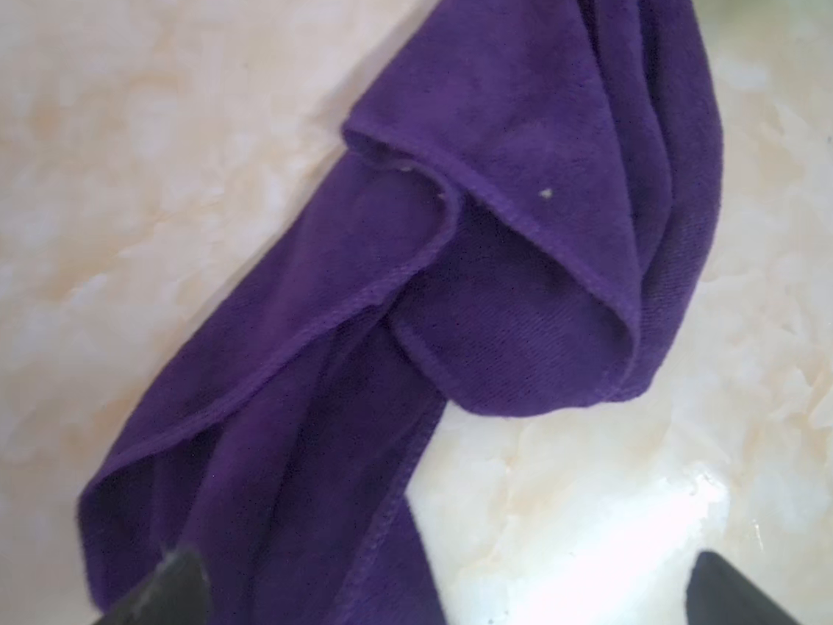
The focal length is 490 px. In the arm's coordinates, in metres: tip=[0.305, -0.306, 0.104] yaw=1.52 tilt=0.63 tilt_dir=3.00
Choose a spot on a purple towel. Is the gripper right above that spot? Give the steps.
Purple towel: pixel (517, 224)
Going straight down, the gripper lands at: (419, 483)
Offset right in the picture ≈ 0.028 m
Offset up in the picture ≈ 0.082 m
Picture right, in the arm's axes = (cos(yaw), sin(yaw)) = (cos(1.52), sin(1.52)) = (0.051, 0.999)
Picture up, in the arm's axes = (-sin(yaw), cos(yaw)) = (-0.999, 0.051)
Move = offset right · picture right + offset up · picture up = 0.028 · (0.051, 0.999) + 0.082 · (-0.999, 0.051) = (-0.080, 0.032) m
New position = tip + move = (0.305, -0.306) + (-0.080, 0.032) = (0.225, -0.274) m
Length of the move = √((-0.080)² + 0.032²) = 0.086 m
Lined up (within 0.02 m)? 0.086 ≥ 0.02, so no
